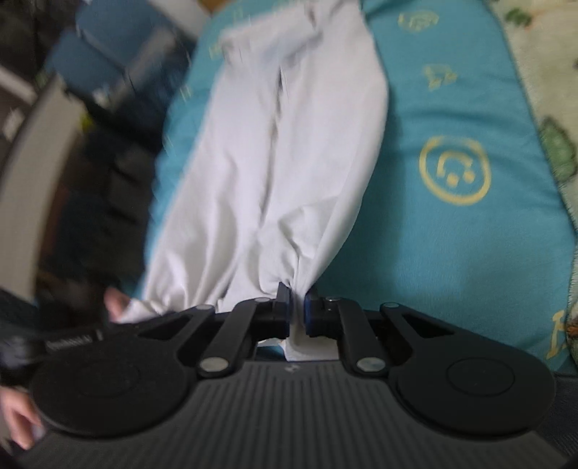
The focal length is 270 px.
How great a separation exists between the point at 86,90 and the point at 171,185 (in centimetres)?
135.0

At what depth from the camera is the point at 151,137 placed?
0.874 metres

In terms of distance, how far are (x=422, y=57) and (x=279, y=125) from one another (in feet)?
0.736

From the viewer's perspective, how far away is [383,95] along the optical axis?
0.841 feet

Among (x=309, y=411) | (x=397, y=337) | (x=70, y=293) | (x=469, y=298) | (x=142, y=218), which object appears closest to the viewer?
(x=309, y=411)

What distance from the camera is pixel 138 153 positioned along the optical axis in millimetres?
1483

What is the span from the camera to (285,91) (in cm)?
33.6

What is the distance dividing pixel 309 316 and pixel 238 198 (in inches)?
8.41

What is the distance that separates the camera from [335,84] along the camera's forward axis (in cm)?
29.7

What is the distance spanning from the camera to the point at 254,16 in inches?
21.54

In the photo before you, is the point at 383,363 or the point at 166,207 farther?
the point at 166,207

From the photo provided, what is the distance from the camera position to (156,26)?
2.997 feet

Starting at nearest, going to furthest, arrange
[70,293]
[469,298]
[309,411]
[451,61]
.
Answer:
1. [309,411]
2. [469,298]
3. [451,61]
4. [70,293]

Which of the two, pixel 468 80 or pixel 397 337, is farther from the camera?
pixel 468 80

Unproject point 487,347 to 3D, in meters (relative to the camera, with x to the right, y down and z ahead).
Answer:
(0.055, 0.035, 0.055)

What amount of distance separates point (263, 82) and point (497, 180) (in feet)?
1.124

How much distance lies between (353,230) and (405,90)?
0.610 feet

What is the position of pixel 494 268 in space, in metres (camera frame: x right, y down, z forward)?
(0.174, 0.039, 0.183)

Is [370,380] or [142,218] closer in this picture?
[370,380]

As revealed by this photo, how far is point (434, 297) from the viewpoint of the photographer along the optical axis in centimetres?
19.8

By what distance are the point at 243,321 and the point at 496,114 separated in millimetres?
311

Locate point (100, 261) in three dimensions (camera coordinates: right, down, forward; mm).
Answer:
(-1003, 196, 1121)

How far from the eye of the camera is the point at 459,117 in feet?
0.769
